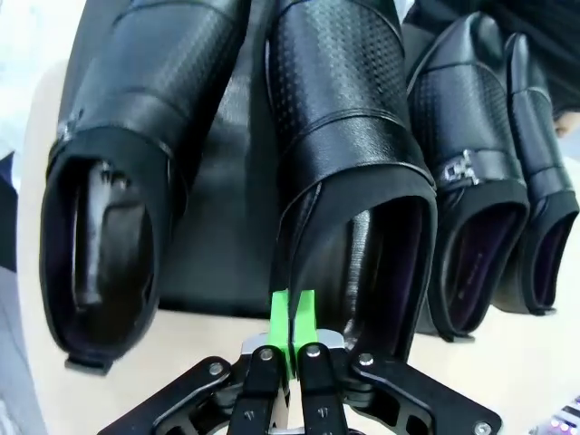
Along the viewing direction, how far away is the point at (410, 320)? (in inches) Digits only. 5.9
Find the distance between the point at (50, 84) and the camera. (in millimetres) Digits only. 254
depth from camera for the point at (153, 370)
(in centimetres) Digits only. 29.2
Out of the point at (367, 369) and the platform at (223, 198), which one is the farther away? platform at (223, 198)
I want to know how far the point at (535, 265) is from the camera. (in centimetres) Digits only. 22.5
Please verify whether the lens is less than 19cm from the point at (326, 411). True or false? True.
